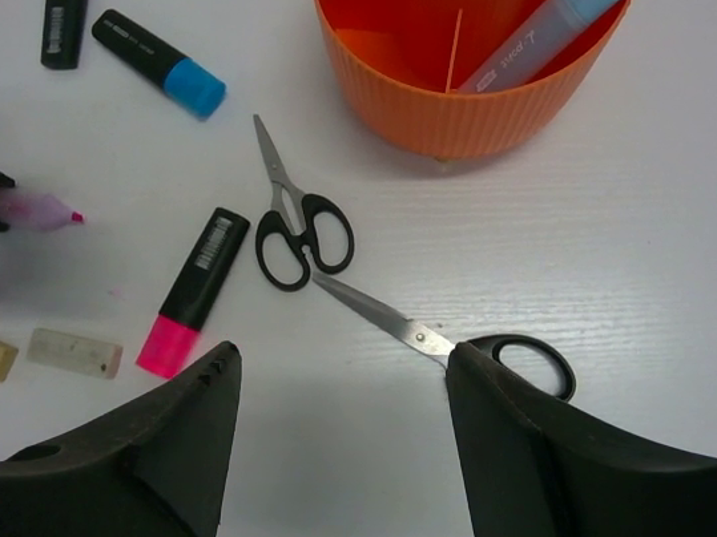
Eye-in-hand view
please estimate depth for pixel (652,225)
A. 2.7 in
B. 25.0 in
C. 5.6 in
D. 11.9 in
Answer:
D
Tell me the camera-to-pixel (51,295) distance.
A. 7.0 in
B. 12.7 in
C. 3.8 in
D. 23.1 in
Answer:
B
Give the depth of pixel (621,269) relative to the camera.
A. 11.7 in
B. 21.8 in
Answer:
A
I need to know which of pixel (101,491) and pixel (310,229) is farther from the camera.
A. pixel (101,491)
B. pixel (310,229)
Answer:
B
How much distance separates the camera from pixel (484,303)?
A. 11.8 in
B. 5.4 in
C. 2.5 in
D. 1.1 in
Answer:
A
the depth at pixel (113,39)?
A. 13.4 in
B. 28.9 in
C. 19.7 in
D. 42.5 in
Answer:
A
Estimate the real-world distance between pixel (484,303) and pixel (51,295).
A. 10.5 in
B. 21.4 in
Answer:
A
